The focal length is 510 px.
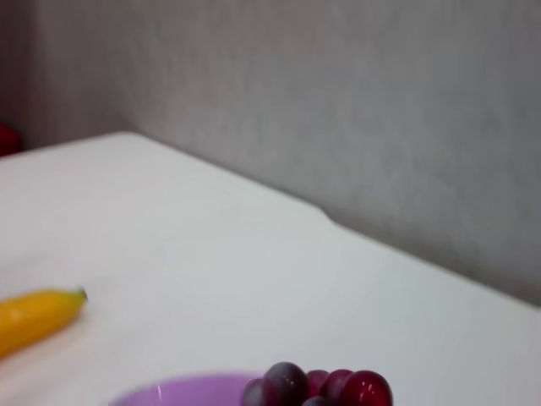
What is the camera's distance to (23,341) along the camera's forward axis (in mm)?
411

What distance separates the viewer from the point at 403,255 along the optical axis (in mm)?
640

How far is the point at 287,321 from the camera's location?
1.604ft

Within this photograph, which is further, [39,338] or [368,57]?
[368,57]

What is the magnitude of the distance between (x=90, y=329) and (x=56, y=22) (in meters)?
0.783

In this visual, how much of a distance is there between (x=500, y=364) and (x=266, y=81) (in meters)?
0.464

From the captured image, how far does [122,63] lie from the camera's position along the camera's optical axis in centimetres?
92.3

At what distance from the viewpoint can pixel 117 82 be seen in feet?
3.122

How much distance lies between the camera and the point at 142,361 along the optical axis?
41.9cm

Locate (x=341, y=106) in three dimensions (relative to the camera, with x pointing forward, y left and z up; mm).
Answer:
(662, -85, 125)

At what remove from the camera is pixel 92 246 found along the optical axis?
572 mm

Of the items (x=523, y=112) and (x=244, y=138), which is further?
(x=244, y=138)

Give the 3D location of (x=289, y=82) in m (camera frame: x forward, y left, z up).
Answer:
(0.703, -0.018, 0.167)

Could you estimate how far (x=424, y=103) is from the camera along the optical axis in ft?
1.938

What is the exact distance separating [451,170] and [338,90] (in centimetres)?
17.4

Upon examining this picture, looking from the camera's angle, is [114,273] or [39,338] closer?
[39,338]
